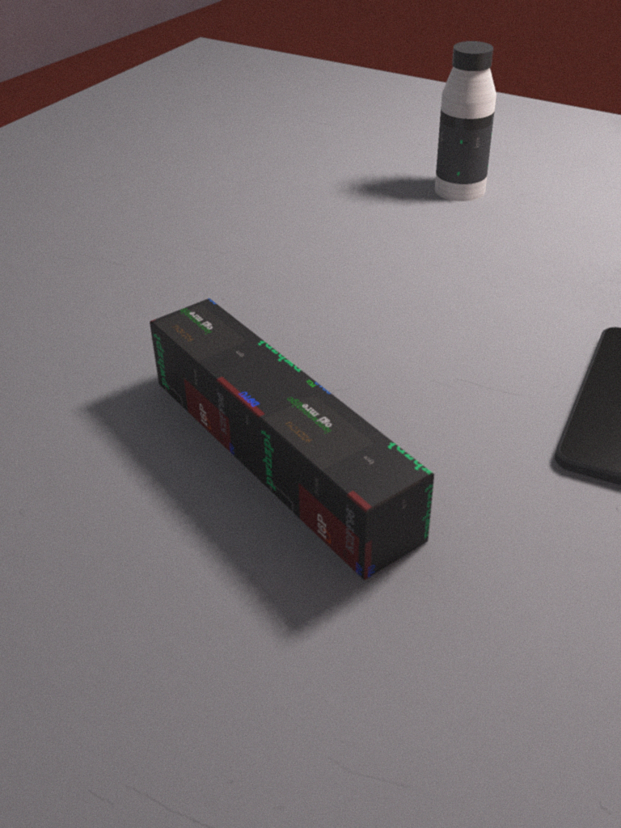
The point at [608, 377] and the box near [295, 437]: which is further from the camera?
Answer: the point at [608, 377]
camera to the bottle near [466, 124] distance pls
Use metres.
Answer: 0.711 m
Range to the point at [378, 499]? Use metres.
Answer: 0.415 m
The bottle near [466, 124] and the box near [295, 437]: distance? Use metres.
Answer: 0.376 m
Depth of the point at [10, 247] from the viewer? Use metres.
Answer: 0.703 m
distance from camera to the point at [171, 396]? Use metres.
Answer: 0.552 m
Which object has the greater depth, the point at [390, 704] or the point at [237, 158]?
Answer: the point at [237, 158]
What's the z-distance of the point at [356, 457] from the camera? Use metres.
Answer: 0.437 m
